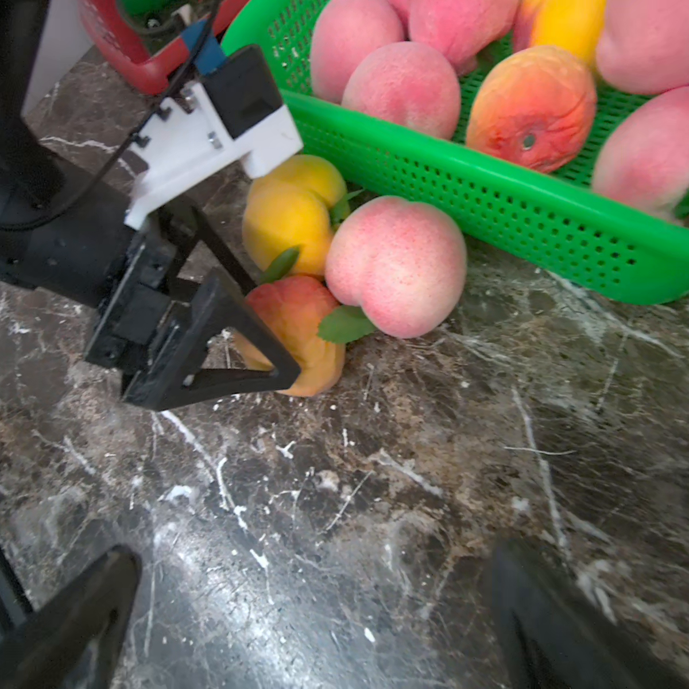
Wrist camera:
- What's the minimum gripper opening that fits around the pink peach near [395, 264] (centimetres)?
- 7.7 centimetres.
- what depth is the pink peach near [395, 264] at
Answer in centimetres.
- 20.4 centimetres.
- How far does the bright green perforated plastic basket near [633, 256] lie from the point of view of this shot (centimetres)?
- 18.6 centimetres.
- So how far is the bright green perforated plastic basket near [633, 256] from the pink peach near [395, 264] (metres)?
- 0.112 metres.
